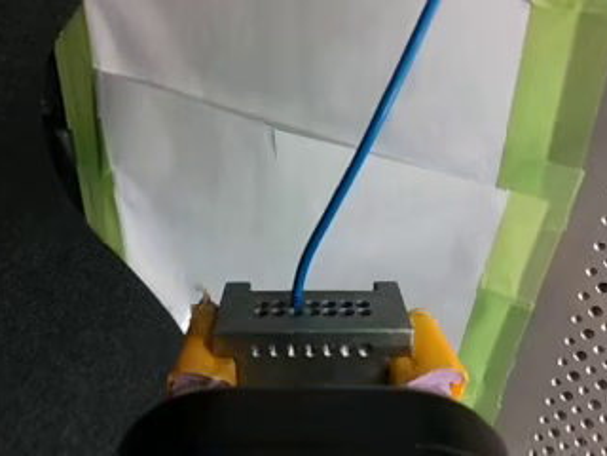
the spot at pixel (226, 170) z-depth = 51.5 centimeters.
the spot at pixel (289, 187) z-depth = 49.0 centimeters.
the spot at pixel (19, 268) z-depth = 55.2 centimeters.
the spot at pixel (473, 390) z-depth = 47.9 centimeters.
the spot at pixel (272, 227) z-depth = 52.2 centimeters.
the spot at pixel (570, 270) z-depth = 40.1 centimeters.
